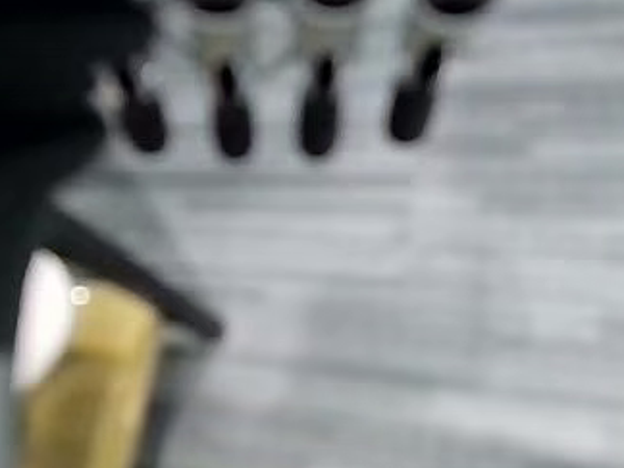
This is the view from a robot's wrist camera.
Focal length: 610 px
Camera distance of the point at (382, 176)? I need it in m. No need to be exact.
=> 0.71
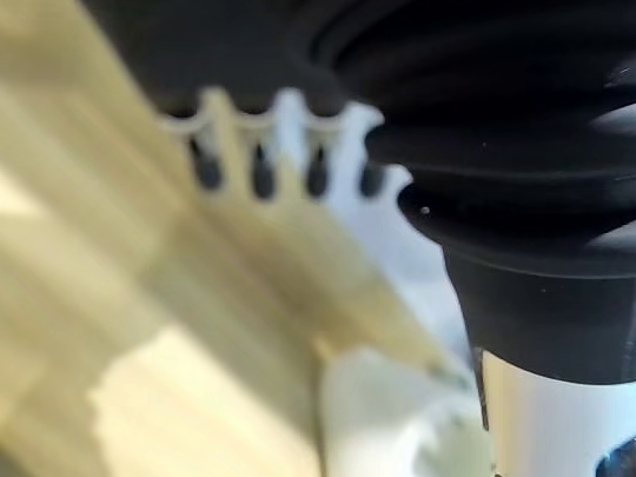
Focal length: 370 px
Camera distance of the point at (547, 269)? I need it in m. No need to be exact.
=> 0.07
